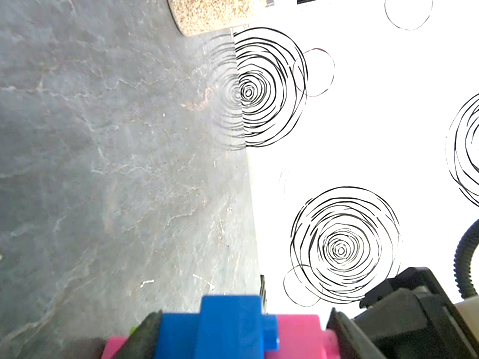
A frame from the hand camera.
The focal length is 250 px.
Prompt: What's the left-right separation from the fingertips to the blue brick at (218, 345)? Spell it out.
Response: Seven millimetres left

